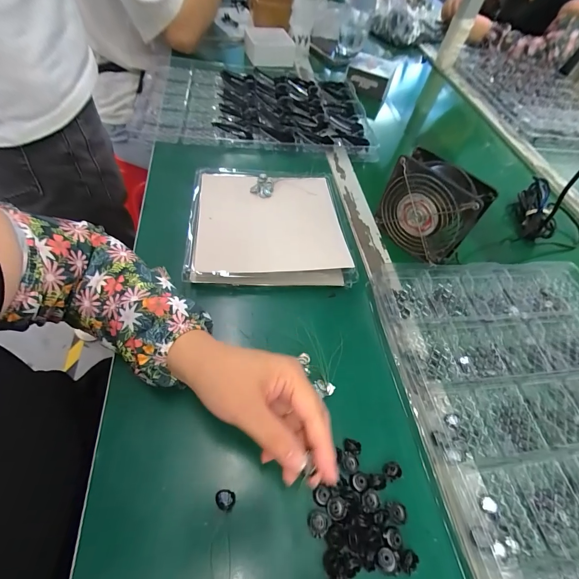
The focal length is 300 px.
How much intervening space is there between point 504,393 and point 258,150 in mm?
513

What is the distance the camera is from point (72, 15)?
0.43 m

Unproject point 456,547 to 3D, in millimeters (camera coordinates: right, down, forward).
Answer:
(138, 214, 250)

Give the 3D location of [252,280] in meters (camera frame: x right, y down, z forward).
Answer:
(-0.044, -0.011, 0.354)

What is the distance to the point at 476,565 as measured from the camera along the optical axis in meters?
0.24

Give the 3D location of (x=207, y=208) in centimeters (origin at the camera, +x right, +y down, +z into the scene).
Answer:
(-11.9, -11.6, 43.9)

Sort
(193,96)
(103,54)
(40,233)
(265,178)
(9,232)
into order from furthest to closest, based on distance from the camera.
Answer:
1. (103,54)
2. (193,96)
3. (265,178)
4. (40,233)
5. (9,232)

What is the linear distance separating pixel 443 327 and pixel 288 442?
0.793ft

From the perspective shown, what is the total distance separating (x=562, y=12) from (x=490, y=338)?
4.654 ft

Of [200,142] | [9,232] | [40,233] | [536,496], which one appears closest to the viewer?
[9,232]

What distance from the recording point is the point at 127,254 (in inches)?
11.70

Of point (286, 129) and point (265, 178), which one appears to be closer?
point (265, 178)

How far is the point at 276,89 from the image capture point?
2.259ft

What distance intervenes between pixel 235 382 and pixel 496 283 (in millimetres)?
385

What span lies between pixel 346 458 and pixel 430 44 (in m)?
1.46

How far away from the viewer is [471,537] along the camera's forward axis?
250mm

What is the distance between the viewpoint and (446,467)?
27.6 cm

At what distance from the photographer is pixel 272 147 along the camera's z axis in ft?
1.83

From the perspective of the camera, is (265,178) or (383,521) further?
(265,178)

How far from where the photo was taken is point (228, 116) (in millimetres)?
592

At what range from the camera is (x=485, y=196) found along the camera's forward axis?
0.38 metres

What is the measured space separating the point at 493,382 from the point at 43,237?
44.4 cm

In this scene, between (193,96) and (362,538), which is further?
(193,96)
